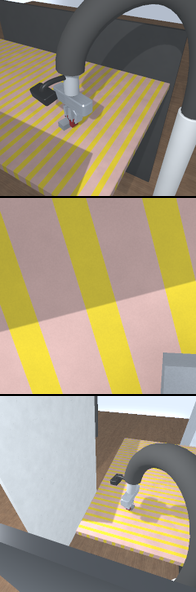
Point (94,220): more than 40 cm from the lens or not?
No
Would you say point (2,223) lies more than 20 cm from where the camera is?
No
What's the camera depth reading for point (8,318), in cm? Round it.
17
how far between point (22,299) and point (115,214)
[cm] Round it.
6
What's the depth to point (45,242), in cm? Round it.
16
Quick one: depth of point (122,216), in cm? Round it.
15
how far away is point (94,220) from point (2,223)
[cm] Round it.
4
Depth reading at point (115,214), in cm? Round it.
15
